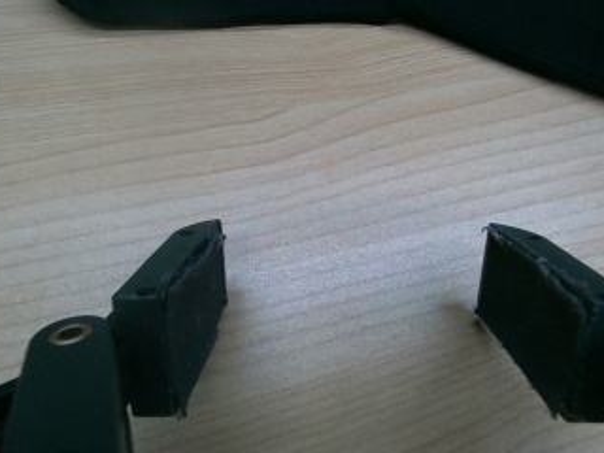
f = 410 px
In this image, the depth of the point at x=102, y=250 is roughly 0.114 m.
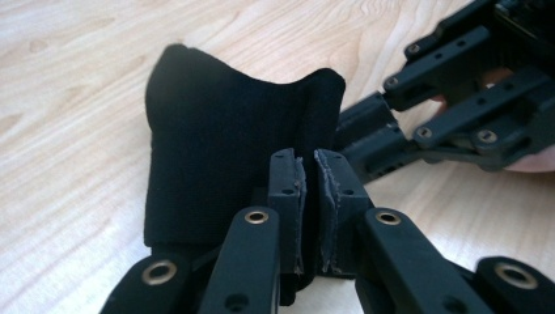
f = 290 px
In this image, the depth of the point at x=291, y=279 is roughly 0.091 m.
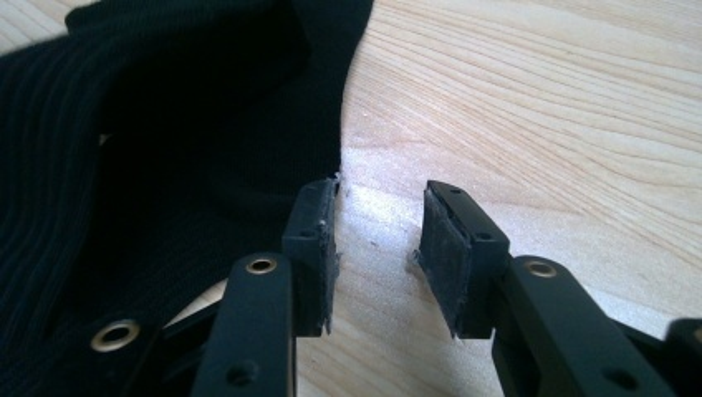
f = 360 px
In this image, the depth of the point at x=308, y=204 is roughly 0.083 m.
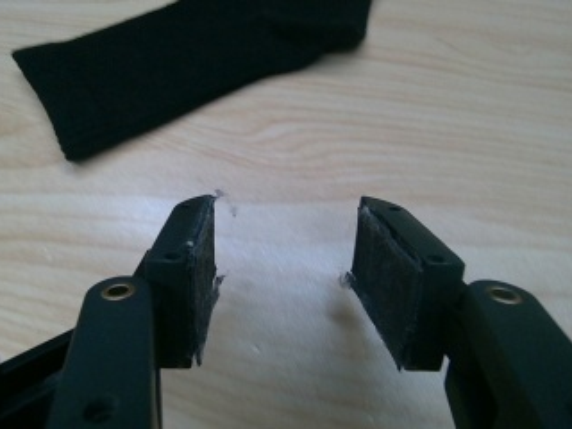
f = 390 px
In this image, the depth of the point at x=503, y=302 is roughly 0.069 m.
